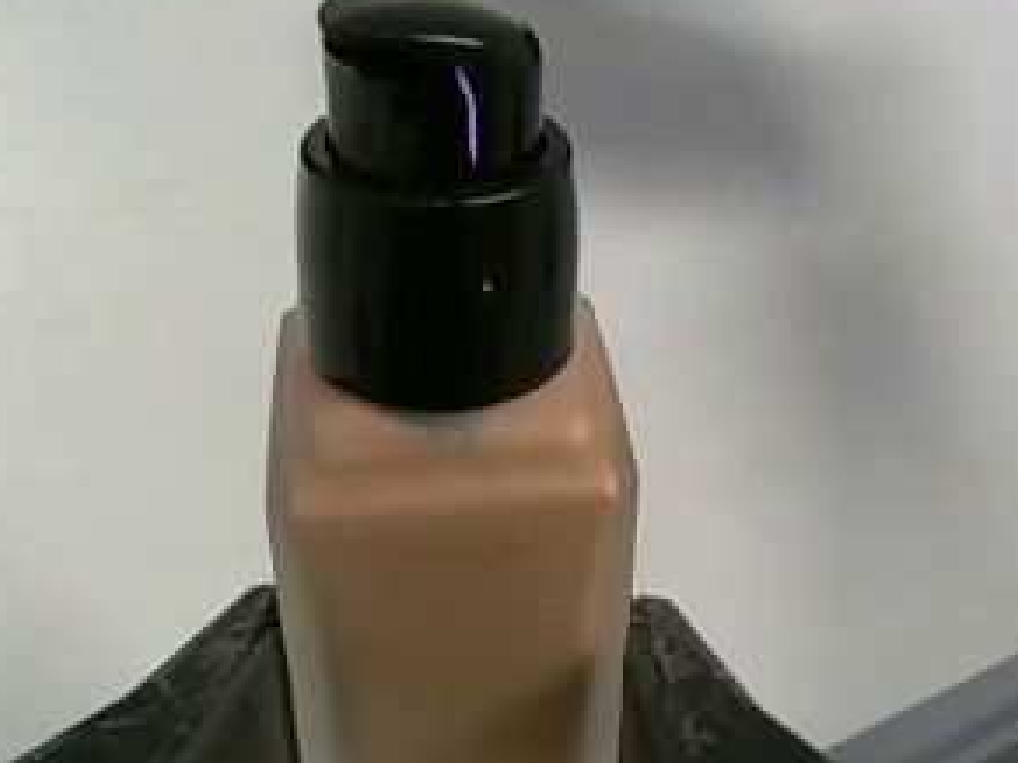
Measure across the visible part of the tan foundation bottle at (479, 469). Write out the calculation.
Real size ≈ 3.1 cm
Endpoints: (271, 469), (631, 469)
Size in the image = 631 - 271 = 360 px
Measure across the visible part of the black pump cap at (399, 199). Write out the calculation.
Real size ≈ 2.2 cm
Endpoints: (299, 199), (571, 199)
Size in the image = 571 - 299 = 272 px
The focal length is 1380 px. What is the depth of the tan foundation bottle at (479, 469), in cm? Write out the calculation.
Distance from the camera = focal length · real size / size in the image = 1380 · 3.1 / 360 = 11.9 cm
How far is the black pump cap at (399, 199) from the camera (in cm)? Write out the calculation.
Distance from the camera = focal length · real size / size in the image = 1380 · 2.2 / 272 = 11.2 cm
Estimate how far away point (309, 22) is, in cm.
36.7
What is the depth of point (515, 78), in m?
0.10
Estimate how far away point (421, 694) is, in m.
0.13
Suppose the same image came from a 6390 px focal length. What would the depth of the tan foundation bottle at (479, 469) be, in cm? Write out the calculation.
Distance from the camera = focal length · real size / size in the image = 6390 · 3.1 / 360 = 55.0 cm
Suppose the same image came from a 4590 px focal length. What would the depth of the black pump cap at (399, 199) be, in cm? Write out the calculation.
Distance from the camera = focal length · real size / size in the image = 4590 · 2.2 / 272 = 37.1 cm
